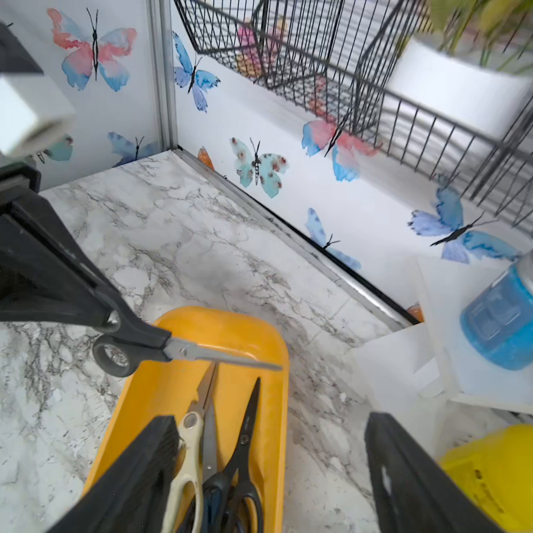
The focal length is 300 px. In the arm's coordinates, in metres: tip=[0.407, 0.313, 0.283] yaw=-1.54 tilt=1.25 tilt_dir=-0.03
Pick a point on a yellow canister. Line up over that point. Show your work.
Yellow canister: at (517, 471)
Spot straight below the gripper: (217, 531)
Error right in the image ≈ 0.229 m
Error up in the image ≈ 0.028 m
Image right, in the arm's axes = (cos(yaw), sin(yaw)) = (cos(-1.54), sin(-1.54)) = (0.031, -1.000)
Image up, in the arm's axes = (-sin(yaw), cos(yaw)) = (1.000, 0.031)
Move = error right × image right + error up × image up = 0.229 × (0.031, -1.000) + 0.028 × (1.000, 0.031) = (0.035, -0.228) m
Target = tip + move = (0.407, 0.313) + (0.035, -0.228) = (0.442, 0.085) m
Length of the move = √(0.035² + (-0.228)²) = 0.231 m
Lined up already (within 0.02 m)? 0.231 ≥ 0.02, so no
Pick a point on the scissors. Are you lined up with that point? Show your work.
Scissors: at (224, 500)
Spot straight below the gripper: (217, 531)
Error right in the image ≈ 0.003 m
Error up in the image ≈ 0.019 m
Image right, in the arm's axes = (cos(yaw), sin(yaw)) = (cos(-1.54), sin(-1.54)) = (0.031, -1.000)
Image up, in the arm's axes = (-sin(yaw), cos(yaw)) = (1.000, 0.031)
Move = error right × image right + error up × image up = 0.003 × (0.031, -1.000) + 0.019 × (1.000, 0.031) = (0.019, -0.002) m
Target = tip + move = (0.407, 0.313) + (0.019, -0.002) = (0.426, 0.311) m
Length of the move = √(0.019² + (-0.002)²) = 0.019 m
Lined up (within 0.02 m)? 0.019 < 0.02, so yes
